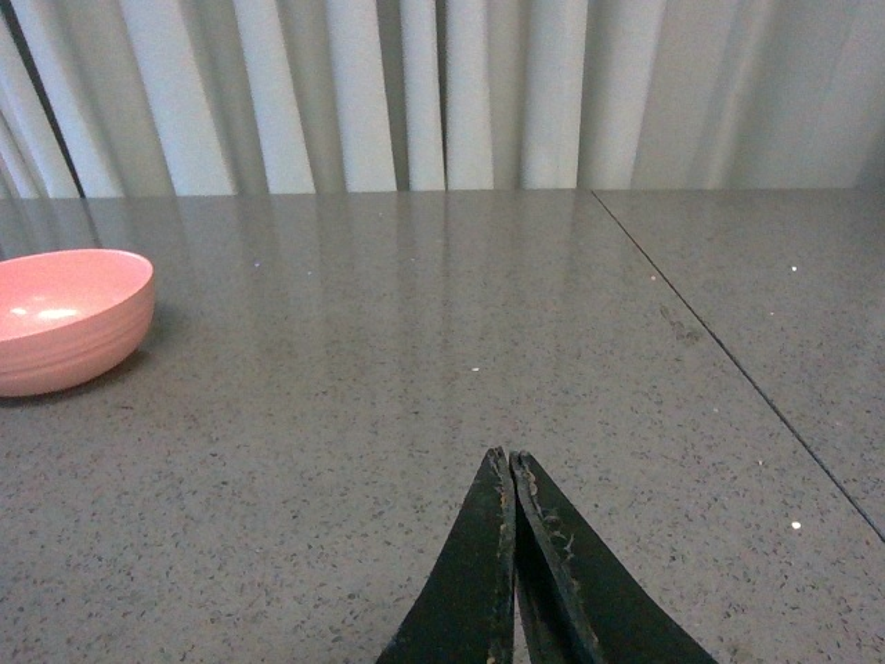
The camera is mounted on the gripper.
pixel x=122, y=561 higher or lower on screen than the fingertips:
lower
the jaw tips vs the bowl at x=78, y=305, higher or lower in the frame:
lower
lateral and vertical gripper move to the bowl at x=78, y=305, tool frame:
27.1 centimetres to the left / 10.5 centimetres down
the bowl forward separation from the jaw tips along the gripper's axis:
27.3 centimetres
